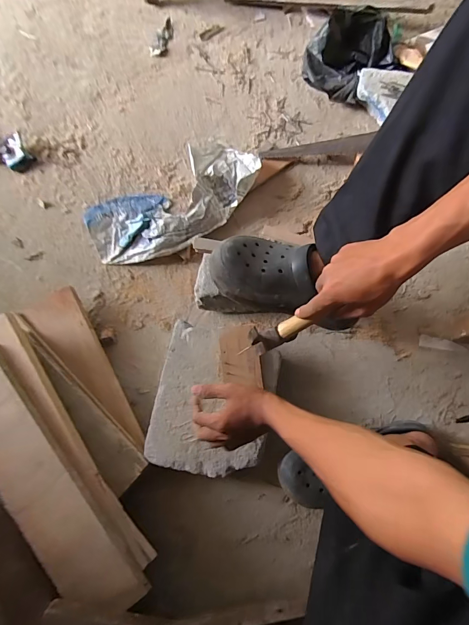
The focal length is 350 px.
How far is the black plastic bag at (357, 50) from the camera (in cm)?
77.2
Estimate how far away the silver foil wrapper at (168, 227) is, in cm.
72.5
